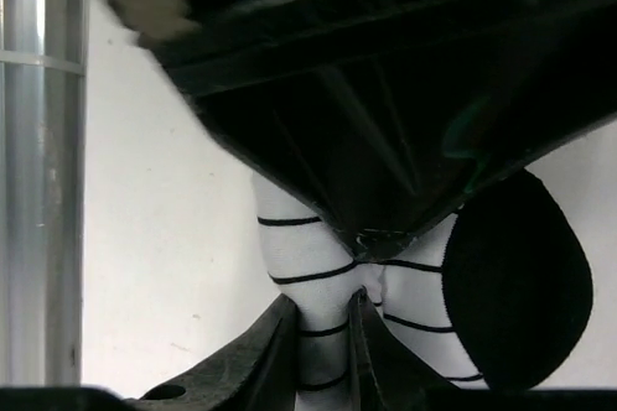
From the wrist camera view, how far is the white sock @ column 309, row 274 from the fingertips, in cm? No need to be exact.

3 centimeters

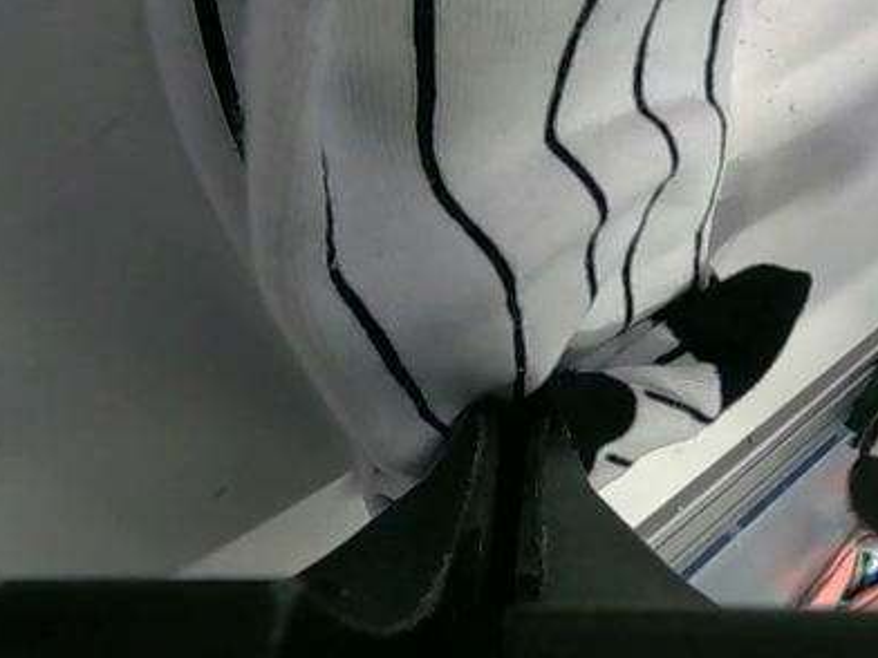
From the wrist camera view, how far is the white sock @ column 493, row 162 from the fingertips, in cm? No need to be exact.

6 centimeters

